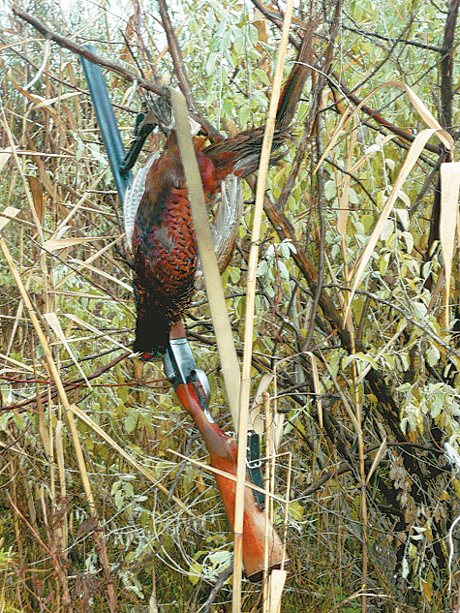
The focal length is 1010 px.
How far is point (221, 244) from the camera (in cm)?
193.4
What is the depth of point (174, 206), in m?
1.82
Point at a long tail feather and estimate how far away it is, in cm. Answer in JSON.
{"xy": [253, 138], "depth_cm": 176.7}
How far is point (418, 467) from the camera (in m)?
2.44
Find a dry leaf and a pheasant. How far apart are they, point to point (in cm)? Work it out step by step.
Dry leaf: pixel (37, 196), depth: about 205.2 cm
Pheasant: pixel (175, 217), depth: about 182.5 cm
Offset in the image plane: about 30.1 cm
Depth offset = 205.2 - 182.5 = 22.7 cm
Distance = sqrt(offset in the image plane^2 + depth offset^2) = sqrt(30.1^2 + 22.7^2) = 37.7 cm
